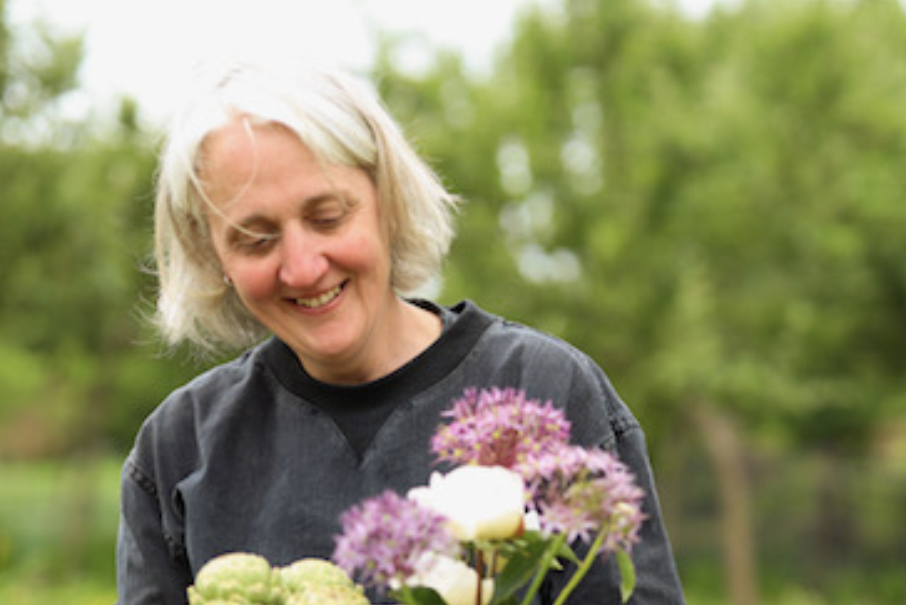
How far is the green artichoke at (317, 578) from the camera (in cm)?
125.0
